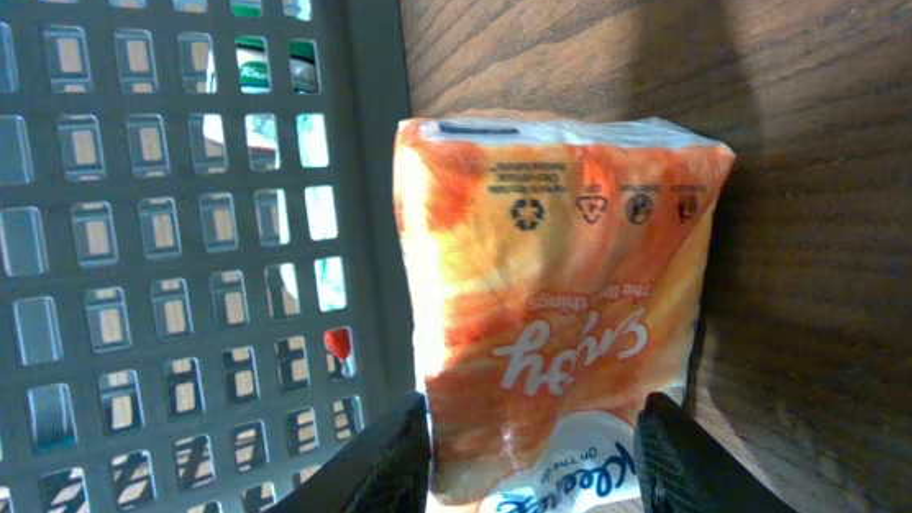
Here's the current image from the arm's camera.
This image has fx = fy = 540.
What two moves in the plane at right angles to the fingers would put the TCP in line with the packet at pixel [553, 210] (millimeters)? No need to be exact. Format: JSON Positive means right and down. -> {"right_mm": 5, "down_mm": -42}
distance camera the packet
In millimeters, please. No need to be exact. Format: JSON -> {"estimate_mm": 75}
